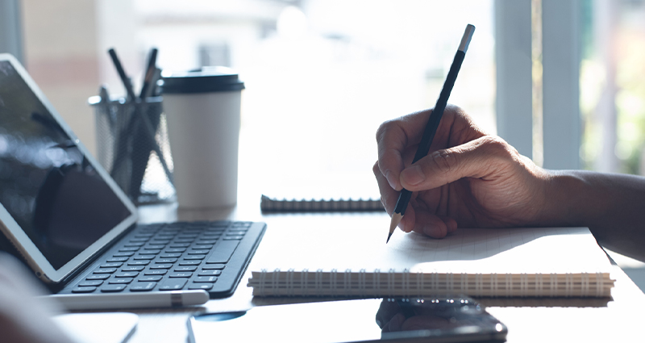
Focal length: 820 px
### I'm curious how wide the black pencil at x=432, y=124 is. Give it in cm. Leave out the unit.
0.6

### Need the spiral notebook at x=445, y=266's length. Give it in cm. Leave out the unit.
20.3

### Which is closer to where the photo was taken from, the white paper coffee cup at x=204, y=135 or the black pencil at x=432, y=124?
black pencil

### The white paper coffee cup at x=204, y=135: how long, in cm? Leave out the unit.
11.6

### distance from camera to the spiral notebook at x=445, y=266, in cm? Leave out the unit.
46.8

